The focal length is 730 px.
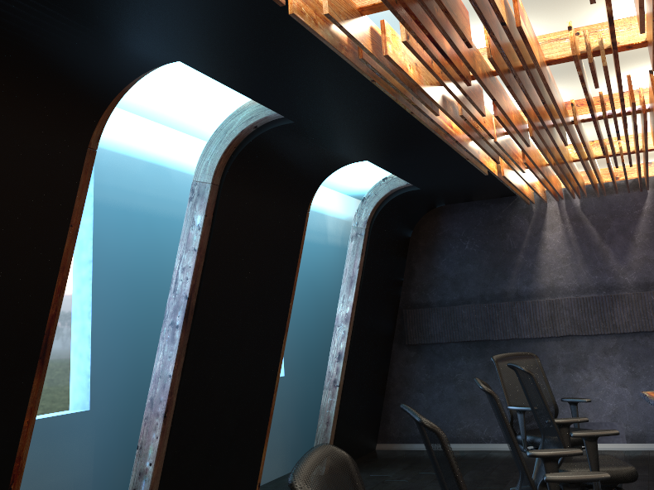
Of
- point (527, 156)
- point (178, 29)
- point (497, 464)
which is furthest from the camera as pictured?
point (497, 464)

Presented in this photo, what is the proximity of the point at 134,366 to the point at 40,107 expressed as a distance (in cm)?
308

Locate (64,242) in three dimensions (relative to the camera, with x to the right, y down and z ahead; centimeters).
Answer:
(-149, -1, 416)

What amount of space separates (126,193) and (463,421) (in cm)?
537

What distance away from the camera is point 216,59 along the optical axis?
3.97 m

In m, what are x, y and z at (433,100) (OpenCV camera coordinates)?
(0.69, -0.93, 4.60)

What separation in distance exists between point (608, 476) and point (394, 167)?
4.08 metres

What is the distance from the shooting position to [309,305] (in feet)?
31.6

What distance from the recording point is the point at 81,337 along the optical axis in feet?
19.3

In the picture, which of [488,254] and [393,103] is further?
[488,254]

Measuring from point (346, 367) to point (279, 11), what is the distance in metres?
5.73

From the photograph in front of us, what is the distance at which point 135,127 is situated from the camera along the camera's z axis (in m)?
6.55

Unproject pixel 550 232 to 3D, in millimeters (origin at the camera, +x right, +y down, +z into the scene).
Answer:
(2813, -169, 9227)

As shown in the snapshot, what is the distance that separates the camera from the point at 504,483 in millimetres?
7413

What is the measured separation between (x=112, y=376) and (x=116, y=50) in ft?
10.3

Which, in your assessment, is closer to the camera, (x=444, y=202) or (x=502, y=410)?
(x=502, y=410)

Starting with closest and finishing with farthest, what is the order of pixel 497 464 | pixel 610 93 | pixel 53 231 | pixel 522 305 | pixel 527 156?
pixel 53 231, pixel 610 93, pixel 527 156, pixel 497 464, pixel 522 305

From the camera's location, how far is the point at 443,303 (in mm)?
9713

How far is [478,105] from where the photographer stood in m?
4.81

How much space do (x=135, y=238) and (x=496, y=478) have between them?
4295mm

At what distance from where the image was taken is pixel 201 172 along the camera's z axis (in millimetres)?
5477

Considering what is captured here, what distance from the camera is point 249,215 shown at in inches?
235
